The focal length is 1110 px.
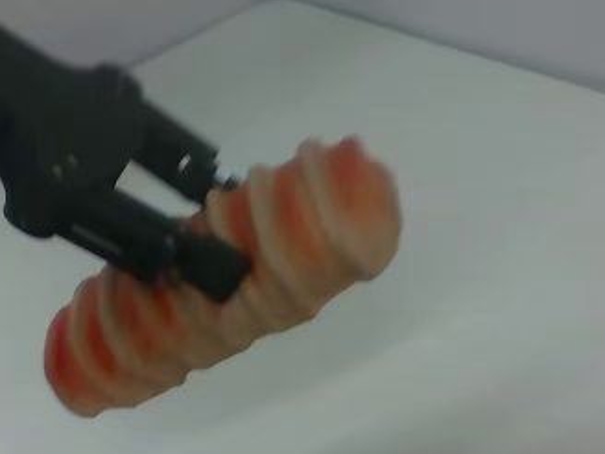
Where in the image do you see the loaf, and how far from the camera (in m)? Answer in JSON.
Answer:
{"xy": [284, 257], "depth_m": 0.373}

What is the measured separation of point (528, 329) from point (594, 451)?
0.091 meters

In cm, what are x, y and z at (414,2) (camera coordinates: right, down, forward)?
(8.3, -16.7, 86.5)

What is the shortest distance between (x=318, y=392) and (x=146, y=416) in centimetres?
9.8

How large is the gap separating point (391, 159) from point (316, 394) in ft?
0.724

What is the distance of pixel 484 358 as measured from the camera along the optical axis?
0.549m

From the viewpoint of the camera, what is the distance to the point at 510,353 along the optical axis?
0.545m

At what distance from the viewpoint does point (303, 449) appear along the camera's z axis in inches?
21.06

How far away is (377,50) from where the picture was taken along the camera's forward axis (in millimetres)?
890

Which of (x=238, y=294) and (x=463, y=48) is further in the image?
(x=463, y=48)

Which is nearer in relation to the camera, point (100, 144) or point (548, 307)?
point (100, 144)

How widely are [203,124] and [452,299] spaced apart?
0.344m

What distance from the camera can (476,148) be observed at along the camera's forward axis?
71.9 centimetres

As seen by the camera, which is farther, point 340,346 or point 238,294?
point 340,346

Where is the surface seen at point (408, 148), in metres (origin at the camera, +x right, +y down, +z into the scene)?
(0.069, -0.051, 0.745)

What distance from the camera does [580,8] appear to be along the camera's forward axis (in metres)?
0.704

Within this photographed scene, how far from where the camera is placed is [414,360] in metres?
0.563

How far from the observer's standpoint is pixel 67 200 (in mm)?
358
